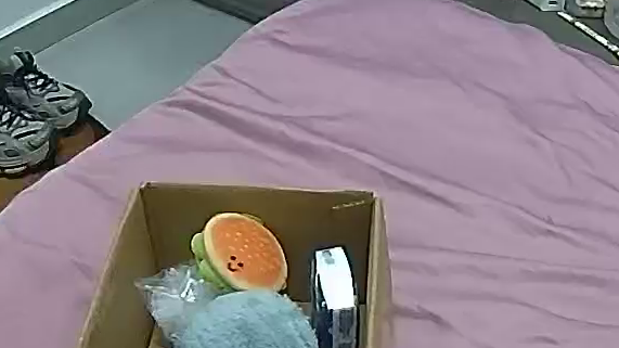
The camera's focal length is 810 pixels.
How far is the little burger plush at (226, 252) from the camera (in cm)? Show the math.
Real size ≈ 5.7 cm
Opposite edges: (192, 252), (284, 252)
Size in pixels = 284 - 192 = 92 px
Depth = focal length · real size / size in pixels = 810 · 5.7 / 92 = 50.2 cm
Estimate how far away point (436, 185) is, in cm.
64.9
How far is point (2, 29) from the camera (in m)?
1.477
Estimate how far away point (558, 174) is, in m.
0.680
